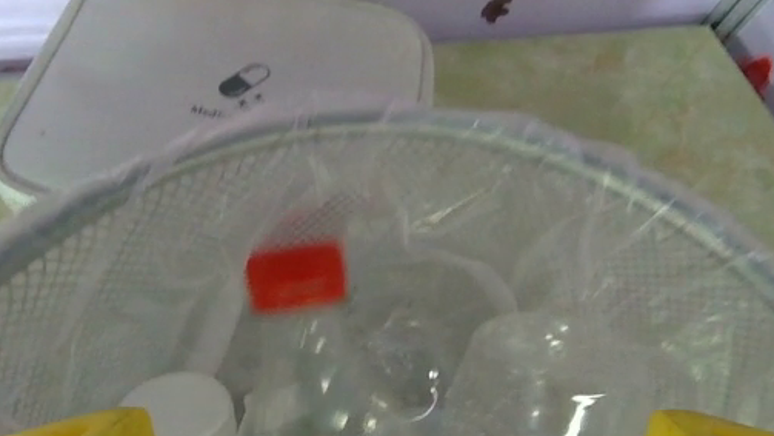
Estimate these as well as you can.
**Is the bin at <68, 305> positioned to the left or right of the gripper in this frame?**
Left

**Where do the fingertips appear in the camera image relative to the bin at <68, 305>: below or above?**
Below

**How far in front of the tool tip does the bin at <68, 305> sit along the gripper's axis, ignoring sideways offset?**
45 millimeters

